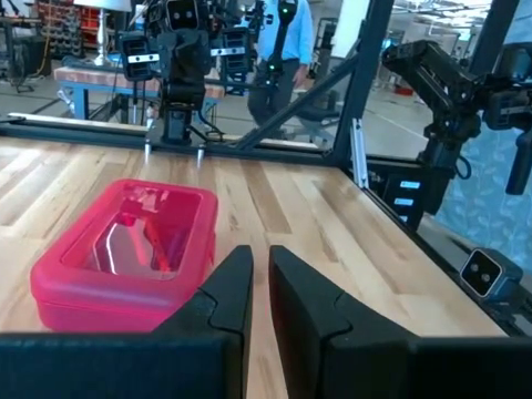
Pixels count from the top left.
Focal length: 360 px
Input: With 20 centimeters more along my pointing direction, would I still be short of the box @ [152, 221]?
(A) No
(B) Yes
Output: B
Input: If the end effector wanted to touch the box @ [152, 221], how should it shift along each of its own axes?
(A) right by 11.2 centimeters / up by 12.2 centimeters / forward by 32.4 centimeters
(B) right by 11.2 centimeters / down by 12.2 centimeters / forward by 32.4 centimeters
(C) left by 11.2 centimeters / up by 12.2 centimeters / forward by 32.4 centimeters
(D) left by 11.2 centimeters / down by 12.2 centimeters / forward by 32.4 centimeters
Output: D
